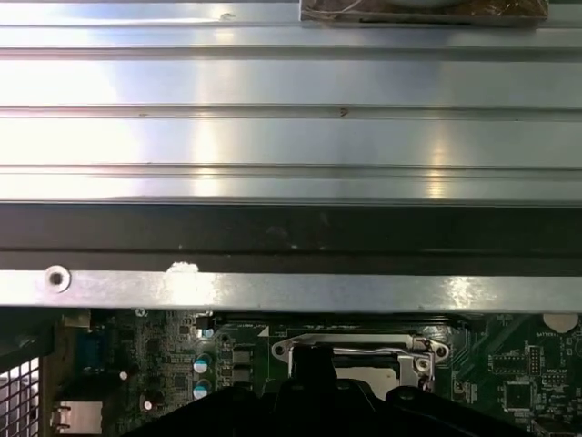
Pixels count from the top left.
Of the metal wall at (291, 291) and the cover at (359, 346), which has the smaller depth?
the metal wall

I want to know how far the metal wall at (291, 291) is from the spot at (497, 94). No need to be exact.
approx. 10 inches

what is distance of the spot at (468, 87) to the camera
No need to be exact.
approx. 9 inches

